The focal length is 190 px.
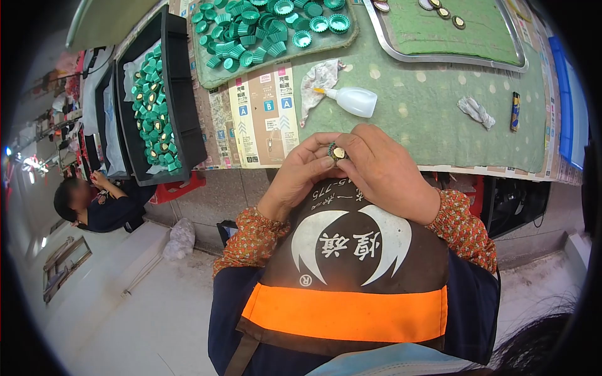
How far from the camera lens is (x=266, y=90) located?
0.323 meters

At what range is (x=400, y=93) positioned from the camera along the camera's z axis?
262 mm

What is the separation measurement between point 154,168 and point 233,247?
16.05 inches

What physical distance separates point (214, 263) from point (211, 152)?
0.260 metres

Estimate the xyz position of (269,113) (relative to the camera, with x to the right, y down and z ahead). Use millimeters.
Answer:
(-64, -141, 342)

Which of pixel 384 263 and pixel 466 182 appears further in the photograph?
pixel 466 182

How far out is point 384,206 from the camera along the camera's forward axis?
0.744ft

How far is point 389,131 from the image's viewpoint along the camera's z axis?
0.294 m

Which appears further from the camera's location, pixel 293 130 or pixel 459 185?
pixel 459 185

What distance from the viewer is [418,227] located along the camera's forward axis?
213 mm

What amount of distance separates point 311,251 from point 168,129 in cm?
42.1

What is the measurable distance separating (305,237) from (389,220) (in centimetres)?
11.2

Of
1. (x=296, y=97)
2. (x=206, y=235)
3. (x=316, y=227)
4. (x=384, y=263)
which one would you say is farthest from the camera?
(x=206, y=235)

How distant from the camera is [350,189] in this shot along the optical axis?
0.285 metres

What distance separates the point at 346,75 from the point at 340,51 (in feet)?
0.148

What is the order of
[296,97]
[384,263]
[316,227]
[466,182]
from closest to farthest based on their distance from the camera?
[384,263] < [316,227] < [296,97] < [466,182]

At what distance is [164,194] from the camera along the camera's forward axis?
1.110 m

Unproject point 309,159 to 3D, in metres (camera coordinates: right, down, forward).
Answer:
(0.010, -0.047, 0.308)

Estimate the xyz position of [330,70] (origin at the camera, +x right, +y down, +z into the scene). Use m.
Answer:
(0.045, -0.193, 0.271)

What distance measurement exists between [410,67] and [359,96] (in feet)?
0.364

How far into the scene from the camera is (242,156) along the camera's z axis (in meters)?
0.399

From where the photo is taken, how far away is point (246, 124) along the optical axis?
1.199 feet

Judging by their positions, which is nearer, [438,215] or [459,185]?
[438,215]
